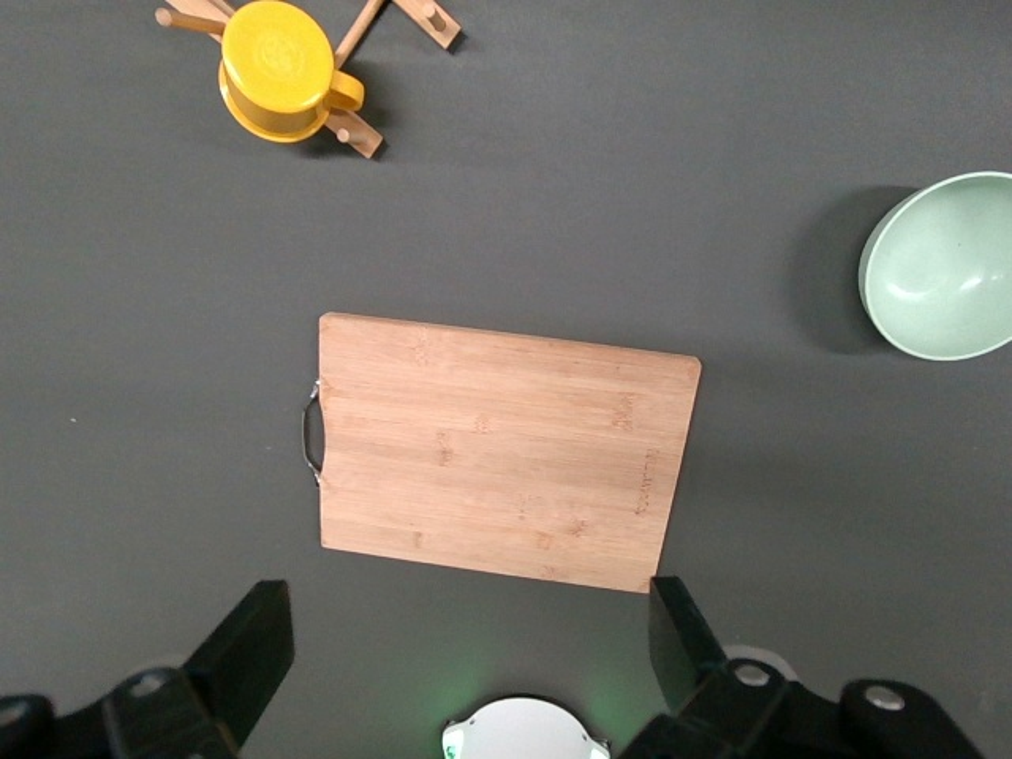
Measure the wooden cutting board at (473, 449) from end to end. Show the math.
Physical size ~ 32.3 cm
Endpoints: (325, 430), (676, 476)
Apparent size = sqrt((676 - 325)**2 + (476 - 430)**2) = 354 px
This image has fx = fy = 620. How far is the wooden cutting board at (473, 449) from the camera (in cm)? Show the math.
Depth = focal length * physical size / apparent size = 620 * 32.3 / 354 = 56.6 cm
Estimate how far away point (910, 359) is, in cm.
51.0
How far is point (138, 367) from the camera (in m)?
0.57
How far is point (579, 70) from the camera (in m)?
0.46
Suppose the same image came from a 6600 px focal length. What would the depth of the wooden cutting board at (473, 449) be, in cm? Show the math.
Depth = focal length * physical size / apparent size = 6600 * 32.3 / 354 = 602.2 cm
